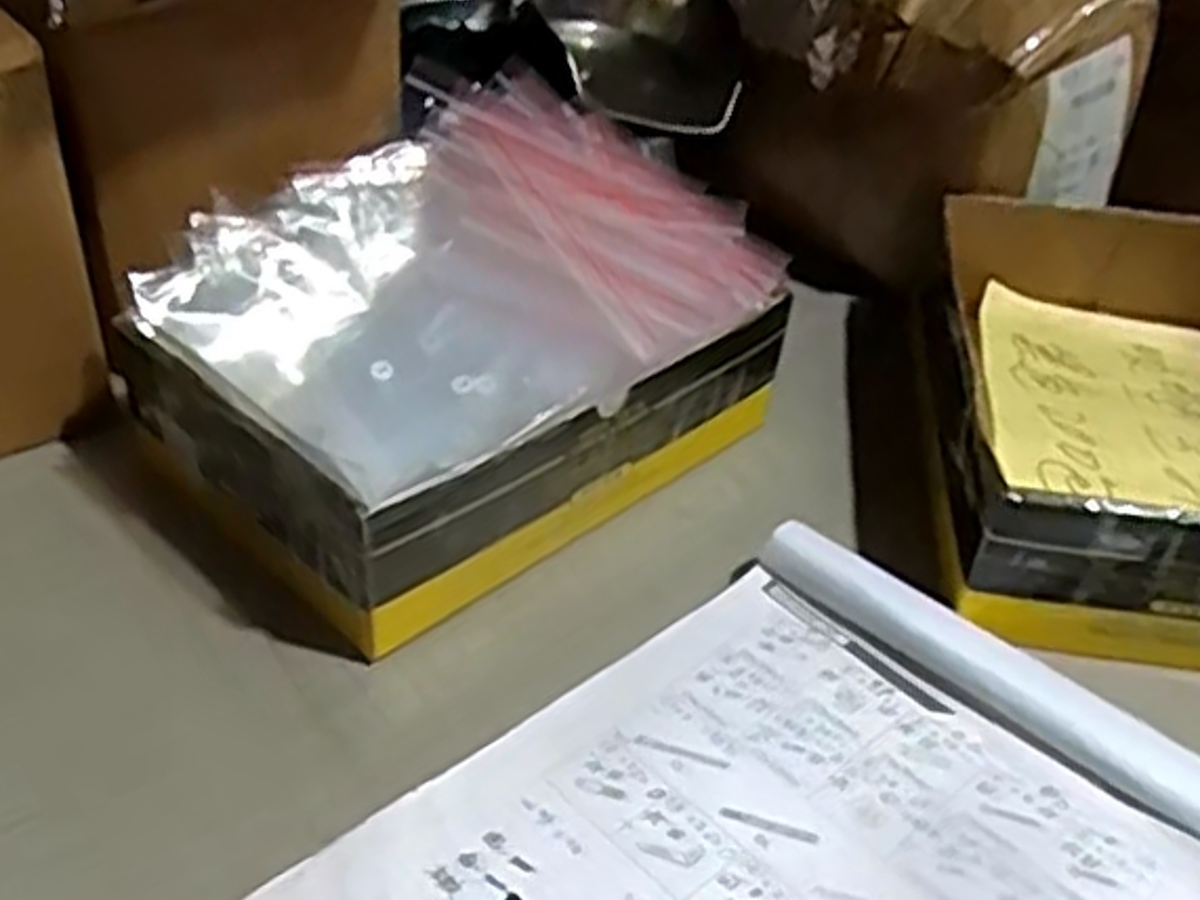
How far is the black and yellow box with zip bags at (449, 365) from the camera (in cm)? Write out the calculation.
Opposite edges: (210, 519), (727, 203)
Physical size ~ 27.3 cm
Size in pixels = sqrt((727 - 210)**2 + (519 - 203)**2) = 606 px
Focal length ~ 1220 px
Distance from the camera = focal length * physical size / size in pixels = 1220 * 27.3 / 606 = 55.0 cm
